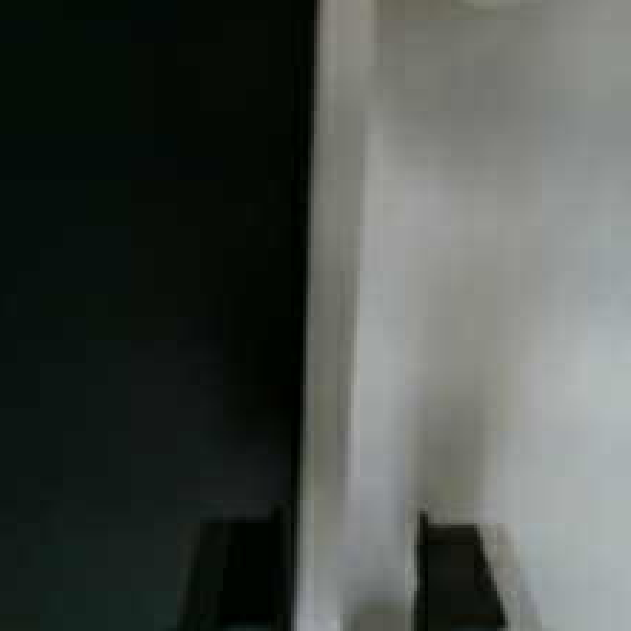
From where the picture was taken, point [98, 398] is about 107 mm away.
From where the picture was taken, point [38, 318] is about 104 mm away.
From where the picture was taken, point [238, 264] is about 102 mm away.
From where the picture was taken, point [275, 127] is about 96 mm away.
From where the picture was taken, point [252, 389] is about 107 mm away.
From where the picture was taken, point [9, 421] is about 108 mm away.
